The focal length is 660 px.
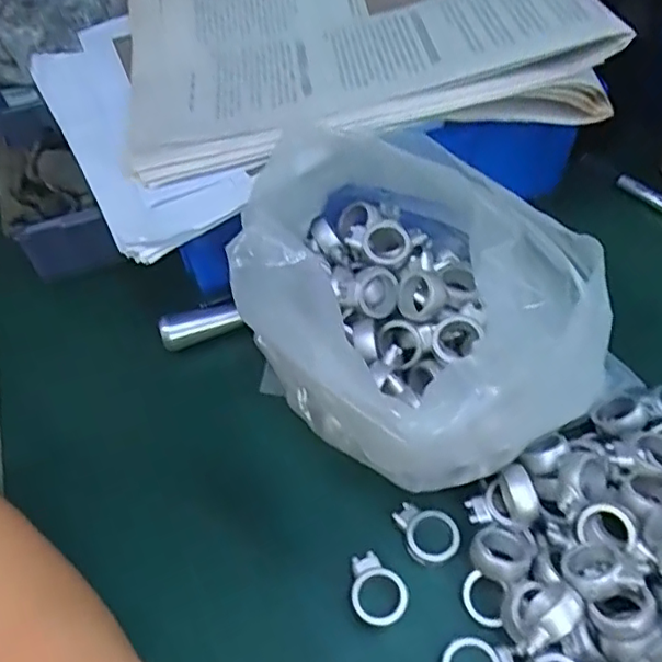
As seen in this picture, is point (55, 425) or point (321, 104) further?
point (55, 425)

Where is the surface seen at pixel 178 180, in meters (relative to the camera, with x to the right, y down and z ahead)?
(-0.085, -0.083, 0.362)

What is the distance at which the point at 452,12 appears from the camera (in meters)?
0.39

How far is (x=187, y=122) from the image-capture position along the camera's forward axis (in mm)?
375

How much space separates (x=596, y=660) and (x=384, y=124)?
0.890 ft

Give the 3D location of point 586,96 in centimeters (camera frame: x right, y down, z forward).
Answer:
(14.1, -12.9, 36.2)

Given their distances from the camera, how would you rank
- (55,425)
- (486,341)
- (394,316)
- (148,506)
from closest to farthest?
(486,341)
(394,316)
(148,506)
(55,425)

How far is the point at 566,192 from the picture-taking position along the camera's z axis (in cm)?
46.6

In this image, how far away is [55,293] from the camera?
0.46 metres

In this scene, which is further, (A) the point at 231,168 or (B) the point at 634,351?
(B) the point at 634,351

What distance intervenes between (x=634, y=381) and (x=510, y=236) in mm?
132

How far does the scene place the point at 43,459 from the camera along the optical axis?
0.41 meters

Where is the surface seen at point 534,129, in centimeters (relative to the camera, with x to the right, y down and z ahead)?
(12.6, -12.5, 40.6)

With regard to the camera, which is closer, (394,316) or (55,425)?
(394,316)

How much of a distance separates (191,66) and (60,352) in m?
0.20

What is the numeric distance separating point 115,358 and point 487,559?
26.9 centimetres

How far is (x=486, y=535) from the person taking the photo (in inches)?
12.14

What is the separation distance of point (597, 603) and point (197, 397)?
0.815ft

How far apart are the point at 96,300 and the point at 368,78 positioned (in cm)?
23.4

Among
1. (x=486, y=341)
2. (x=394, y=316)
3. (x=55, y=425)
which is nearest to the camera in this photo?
(x=486, y=341)

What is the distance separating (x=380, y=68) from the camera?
37.2cm

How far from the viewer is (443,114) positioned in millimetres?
353

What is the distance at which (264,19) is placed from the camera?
0.42 meters
